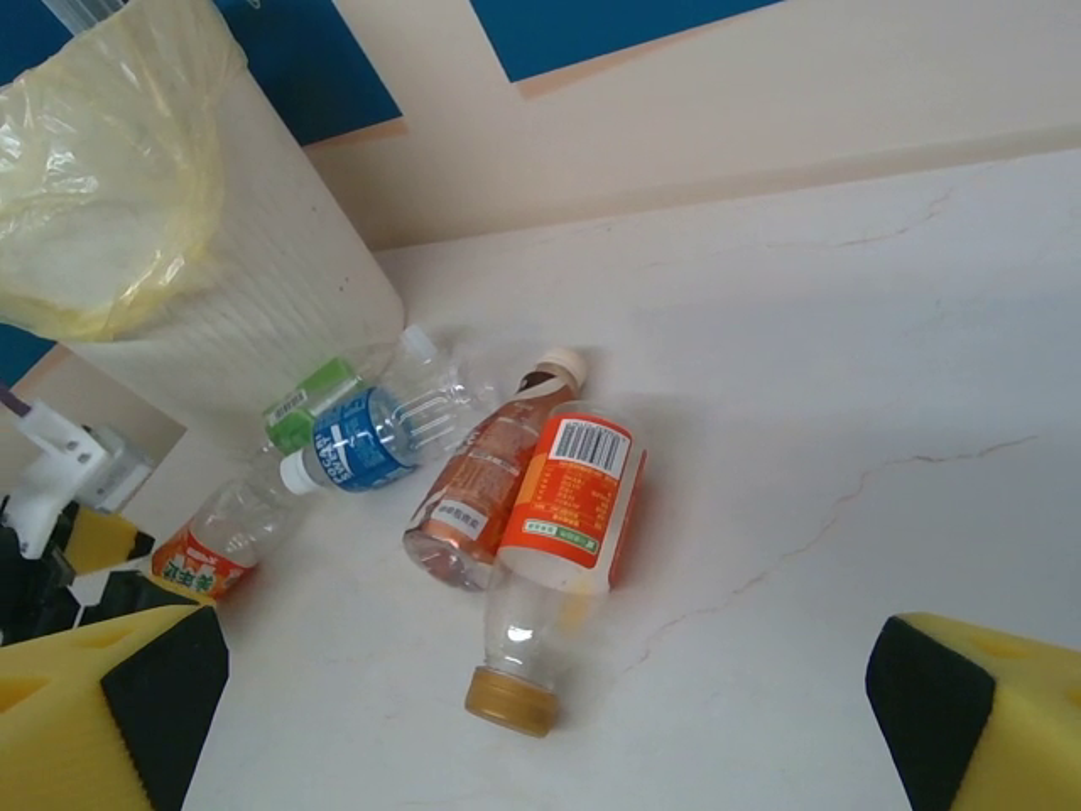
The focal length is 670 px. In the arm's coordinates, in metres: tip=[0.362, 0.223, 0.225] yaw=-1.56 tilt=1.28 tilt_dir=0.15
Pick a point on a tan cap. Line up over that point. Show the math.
Tan cap: at (512, 702)
Where the gripper would land: below the picture
Offset right in the picture ≈ -0.097 m
Offset up in the picture ≈ 0.068 m
Picture right, in the arm's axes = (cos(yaw), sin(yaw)) = (cos(-1.56), sin(-1.56)) = (0.011, -1.000)
Picture up, in the arm's axes = (-sin(yaw), cos(yaw)) = (1.000, 0.011)
Move = offset right * picture right + offset up * picture up = -0.097 * (0.011, -1.000) + 0.068 * (1.000, 0.011) = (0.067, 0.098) m
Goal = tip + move = (0.362, 0.223) + (0.067, 0.098) = (0.429, 0.321) m
Distance to move = sqrt(0.067^2 + 0.098^2) = 0.119 m
Lined up to begin with (within 0.02 m)? 0.119 >= 0.02, so no
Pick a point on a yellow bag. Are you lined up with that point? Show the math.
Yellow bag: at (102, 186)
Where the gripper would land: below the picture
Offset right in the picture ≈ -0.268 m
Offset up in the picture ≈ 0.314 m
Picture right, in the arm's axes = (cos(yaw), sin(yaw)) = (cos(-1.56), sin(-1.56)) = (0.011, -1.000)
Picture up, in the arm's axes = (-sin(yaw), cos(yaw)) = (1.000, 0.011)
Move = offset right * picture right + offset up * picture up = -0.268 * (0.011, -1.000) + 0.314 * (1.000, 0.011) = (0.311, 0.271) m
Goal = tip + move = (0.362, 0.223) + (0.311, 0.271) = (0.673, 0.494) m
Distance to move = sqrt(0.311^2 + 0.271^2) = 0.413 m
Lined up (within 0.02 m)? 0.413 >= 0.02, so no
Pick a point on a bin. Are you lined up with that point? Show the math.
Bin: at (254, 288)
Where the gripper would land: below the picture
Offset right in the picture ≈ -0.263 m
Offset up in the picture ≈ 0.348 m
Picture right, in the arm's axes = (cos(yaw), sin(yaw)) = (cos(-1.56), sin(-1.56)) = (0.011, -1.000)
Picture up, in the arm's axes = (-sin(yaw), cos(yaw)) = (1.000, 0.011)
Move = offset right * picture right + offset up * picture up = -0.263 * (0.011, -1.000) + 0.348 * (1.000, 0.011) = (0.345, 0.267) m
Goal = tip + move = (0.362, 0.223) + (0.345, 0.267) = (0.707, 0.490) m
Distance to move = sqrt(0.345^2 + 0.267^2) = 0.436 m
Lined up (within 0.02 m)? 0.436 >= 0.02, so no
